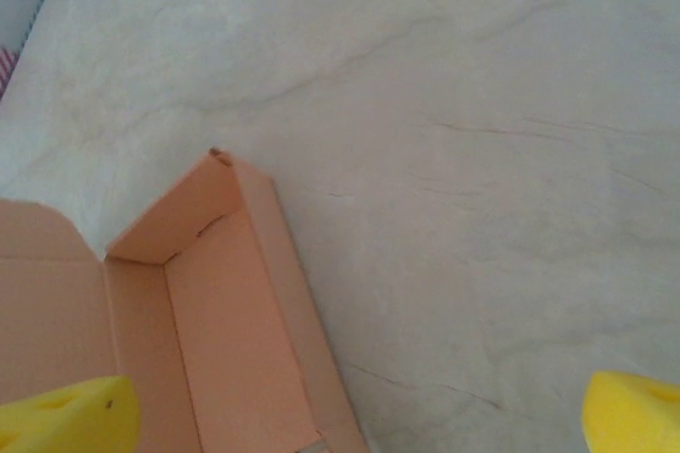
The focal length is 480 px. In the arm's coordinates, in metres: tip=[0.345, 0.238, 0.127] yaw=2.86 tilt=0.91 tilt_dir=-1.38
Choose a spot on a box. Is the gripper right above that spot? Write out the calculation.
Box: pixel (194, 308)
Where the gripper would land: (507, 388)
Offset right in the picture ~ -0.183 m
Offset up in the picture ~ 0.046 m
Picture right, in the arm's axes = (cos(yaw), sin(yaw)) = (cos(2.86), sin(2.86)) = (-0.961, 0.278)
Picture up, in the arm's axes = (-sin(yaw), cos(yaw)) = (-0.278, -0.961)
Move = offset right * picture right + offset up * picture up = -0.183 * (-0.961, 0.278) + 0.046 * (-0.278, -0.961) = (0.163, -0.095) m
New position = tip + move = (0.345, 0.238) + (0.163, -0.095) = (0.508, 0.143) m
Distance to move = sqrt(0.163**2 + (-0.095)**2) = 0.189 m
Lined up (within 0.02 m)? 0.189 >= 0.02, so no
